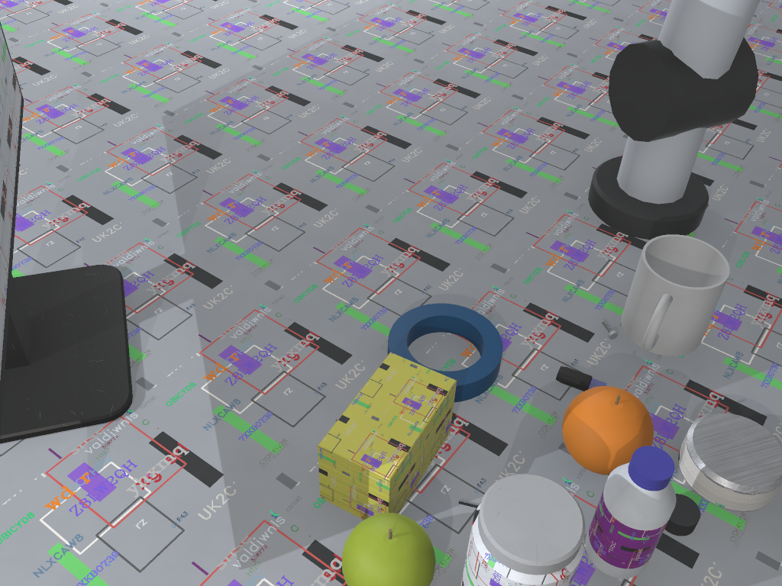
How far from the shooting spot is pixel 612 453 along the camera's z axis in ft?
2.194

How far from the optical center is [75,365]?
2.535 ft

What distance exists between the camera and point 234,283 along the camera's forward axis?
881 mm

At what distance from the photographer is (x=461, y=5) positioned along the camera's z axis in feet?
4.753

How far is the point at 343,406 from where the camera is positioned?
76.0cm

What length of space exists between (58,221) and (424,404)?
533 mm

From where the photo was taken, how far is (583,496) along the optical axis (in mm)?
695

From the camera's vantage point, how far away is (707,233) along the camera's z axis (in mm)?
976

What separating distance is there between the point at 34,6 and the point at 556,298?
1060 millimetres

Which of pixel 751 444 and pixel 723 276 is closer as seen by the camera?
pixel 751 444

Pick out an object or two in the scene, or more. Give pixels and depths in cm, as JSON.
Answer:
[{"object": "bottle", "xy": [632, 513], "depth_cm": 58.6}]

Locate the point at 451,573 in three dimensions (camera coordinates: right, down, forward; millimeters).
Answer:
(48, 221, 638)

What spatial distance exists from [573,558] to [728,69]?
57.9cm

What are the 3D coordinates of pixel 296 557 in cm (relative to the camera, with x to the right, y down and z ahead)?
(-7.5, 21.0, 64.4)

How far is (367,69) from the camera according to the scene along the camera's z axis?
4.128 feet

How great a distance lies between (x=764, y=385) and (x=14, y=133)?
80.3cm

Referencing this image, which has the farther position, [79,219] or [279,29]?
[279,29]

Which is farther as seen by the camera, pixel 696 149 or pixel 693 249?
pixel 696 149
